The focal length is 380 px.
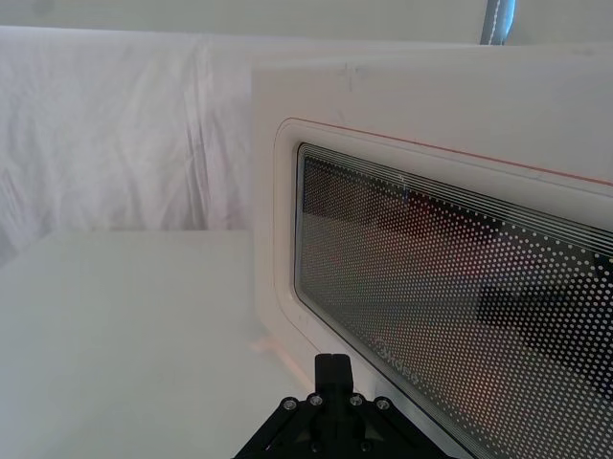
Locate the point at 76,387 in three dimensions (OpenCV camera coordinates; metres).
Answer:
(-0.192, 0.130, 0.310)

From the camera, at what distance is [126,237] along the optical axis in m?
0.59

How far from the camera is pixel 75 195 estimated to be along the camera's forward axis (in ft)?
2.13

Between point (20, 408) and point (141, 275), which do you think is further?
point (141, 275)

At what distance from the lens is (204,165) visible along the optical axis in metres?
0.66

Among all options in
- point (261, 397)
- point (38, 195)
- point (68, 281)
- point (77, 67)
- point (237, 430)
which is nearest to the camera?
point (237, 430)

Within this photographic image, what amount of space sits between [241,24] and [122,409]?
29.81 inches

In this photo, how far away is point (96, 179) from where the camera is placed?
0.64 meters

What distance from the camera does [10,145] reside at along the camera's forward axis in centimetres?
61.0

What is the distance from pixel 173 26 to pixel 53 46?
26.3 centimetres

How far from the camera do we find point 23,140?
60.9cm

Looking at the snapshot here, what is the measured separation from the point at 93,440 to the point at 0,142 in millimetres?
566

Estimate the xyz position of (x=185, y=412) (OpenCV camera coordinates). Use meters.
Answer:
(-0.095, 0.141, 0.289)

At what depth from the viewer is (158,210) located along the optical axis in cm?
67.4

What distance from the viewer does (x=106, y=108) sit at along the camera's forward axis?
60.6 cm

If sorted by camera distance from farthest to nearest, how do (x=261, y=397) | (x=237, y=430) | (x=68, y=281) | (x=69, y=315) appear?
1. (x=68, y=281)
2. (x=69, y=315)
3. (x=261, y=397)
4. (x=237, y=430)

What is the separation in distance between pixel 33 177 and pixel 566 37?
115.8cm

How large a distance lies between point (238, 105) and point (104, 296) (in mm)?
362

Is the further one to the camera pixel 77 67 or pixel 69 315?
pixel 77 67

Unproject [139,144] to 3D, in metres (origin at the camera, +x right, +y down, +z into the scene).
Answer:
(-0.283, -0.143, 0.631)

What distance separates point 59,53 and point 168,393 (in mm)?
552

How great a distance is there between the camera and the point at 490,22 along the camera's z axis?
84.9cm
